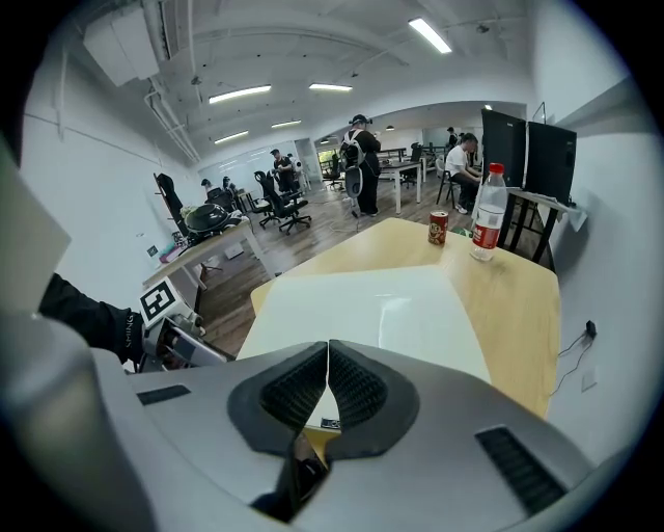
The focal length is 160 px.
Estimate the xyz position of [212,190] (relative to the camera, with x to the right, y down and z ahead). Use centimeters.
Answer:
(-224.1, -137.5, 245.6)

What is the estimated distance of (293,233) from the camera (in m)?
2.761

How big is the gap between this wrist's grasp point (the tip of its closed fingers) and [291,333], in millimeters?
132

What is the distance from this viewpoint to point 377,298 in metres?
0.232

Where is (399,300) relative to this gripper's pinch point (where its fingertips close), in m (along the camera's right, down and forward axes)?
(0.112, 0.004, 0.110)

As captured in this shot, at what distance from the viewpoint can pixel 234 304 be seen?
155.5cm

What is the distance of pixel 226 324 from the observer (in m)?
1.345

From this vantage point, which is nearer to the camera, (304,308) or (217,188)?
(304,308)

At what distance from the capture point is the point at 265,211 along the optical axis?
328.1 centimetres

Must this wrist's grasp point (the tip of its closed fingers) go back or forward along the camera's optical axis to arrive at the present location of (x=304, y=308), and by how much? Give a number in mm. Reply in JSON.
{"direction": "forward", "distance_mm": 143}

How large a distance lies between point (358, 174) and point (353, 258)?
2.046 m

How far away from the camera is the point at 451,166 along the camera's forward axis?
6.135 feet

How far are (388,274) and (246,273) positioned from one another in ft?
6.989

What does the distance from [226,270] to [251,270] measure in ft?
1.847

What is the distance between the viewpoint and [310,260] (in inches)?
19.51

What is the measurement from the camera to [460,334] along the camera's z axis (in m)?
0.150

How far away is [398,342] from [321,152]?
5.948 m

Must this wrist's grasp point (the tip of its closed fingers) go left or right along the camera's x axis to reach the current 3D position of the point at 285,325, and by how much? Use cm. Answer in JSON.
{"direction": "left", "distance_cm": 6.0}

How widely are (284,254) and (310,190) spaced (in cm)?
399.2

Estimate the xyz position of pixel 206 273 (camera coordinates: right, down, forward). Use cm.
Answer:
(-206.0, 19.3, 226.5)

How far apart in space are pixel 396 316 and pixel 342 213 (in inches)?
115.87

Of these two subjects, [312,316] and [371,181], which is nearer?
[312,316]

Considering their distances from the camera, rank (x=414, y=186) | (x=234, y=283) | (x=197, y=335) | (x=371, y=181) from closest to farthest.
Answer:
(x=197, y=335)
(x=234, y=283)
(x=371, y=181)
(x=414, y=186)

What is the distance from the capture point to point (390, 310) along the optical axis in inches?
8.22

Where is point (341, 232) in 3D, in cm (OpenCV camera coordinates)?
(18.9, -44.6, 229.1)

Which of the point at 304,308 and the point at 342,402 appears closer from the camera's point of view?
the point at 342,402

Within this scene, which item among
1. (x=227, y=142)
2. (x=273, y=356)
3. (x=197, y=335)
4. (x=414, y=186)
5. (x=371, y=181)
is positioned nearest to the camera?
(x=273, y=356)
